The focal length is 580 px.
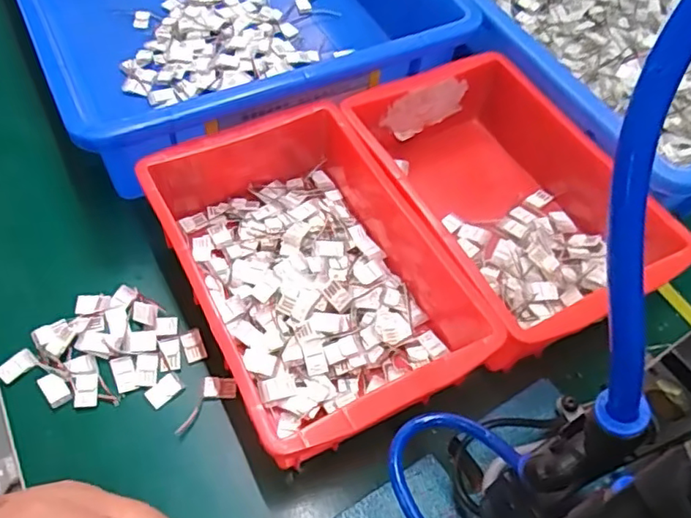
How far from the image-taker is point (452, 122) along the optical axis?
437 mm

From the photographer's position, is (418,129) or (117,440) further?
(418,129)

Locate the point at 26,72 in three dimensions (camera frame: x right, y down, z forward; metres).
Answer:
(-0.239, -0.140, 0.431)

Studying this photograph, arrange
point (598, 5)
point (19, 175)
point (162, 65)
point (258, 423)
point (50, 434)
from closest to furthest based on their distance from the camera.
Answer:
point (258, 423) < point (50, 434) < point (19, 175) < point (162, 65) < point (598, 5)

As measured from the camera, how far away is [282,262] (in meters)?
0.35

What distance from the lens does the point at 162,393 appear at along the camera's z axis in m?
0.32

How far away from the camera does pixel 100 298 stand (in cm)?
33.7

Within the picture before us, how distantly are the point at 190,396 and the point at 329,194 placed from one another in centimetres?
15.9

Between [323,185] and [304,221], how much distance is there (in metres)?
0.04

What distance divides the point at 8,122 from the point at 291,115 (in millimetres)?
218

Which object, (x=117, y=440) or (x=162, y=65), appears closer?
(x=117, y=440)

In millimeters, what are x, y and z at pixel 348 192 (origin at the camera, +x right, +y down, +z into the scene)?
(1, -45, 393)

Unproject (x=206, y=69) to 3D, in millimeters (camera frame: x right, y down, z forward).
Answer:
(-105, -143, 440)

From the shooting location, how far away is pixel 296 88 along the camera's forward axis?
358mm

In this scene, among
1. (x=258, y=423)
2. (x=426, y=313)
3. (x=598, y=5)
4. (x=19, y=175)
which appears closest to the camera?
(x=258, y=423)

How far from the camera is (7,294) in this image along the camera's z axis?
338 millimetres

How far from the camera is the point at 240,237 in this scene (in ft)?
1.20

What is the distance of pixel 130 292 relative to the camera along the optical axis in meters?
0.34

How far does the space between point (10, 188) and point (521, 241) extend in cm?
34.3

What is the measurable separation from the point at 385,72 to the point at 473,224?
0.12 metres

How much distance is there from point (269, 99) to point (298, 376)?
0.550ft

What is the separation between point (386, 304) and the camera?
34.9 cm

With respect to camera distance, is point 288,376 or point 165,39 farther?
point 165,39
